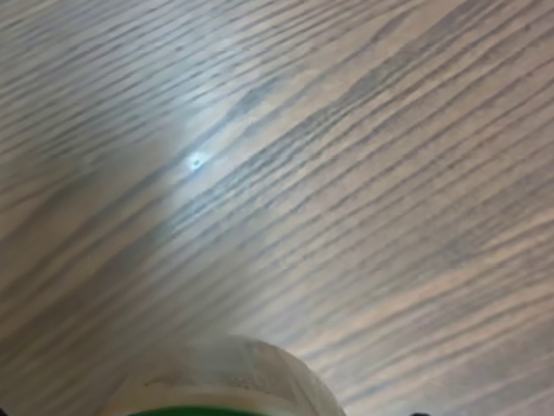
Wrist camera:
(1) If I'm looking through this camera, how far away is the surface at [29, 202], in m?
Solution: 0.239 metres
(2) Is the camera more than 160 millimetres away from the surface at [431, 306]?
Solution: yes
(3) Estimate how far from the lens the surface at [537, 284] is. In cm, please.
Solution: 29.8 centimetres
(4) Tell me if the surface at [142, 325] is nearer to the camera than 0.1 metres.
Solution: no
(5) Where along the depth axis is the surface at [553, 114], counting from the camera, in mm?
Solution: 293 millimetres
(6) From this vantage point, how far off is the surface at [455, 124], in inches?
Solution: 11.1 inches
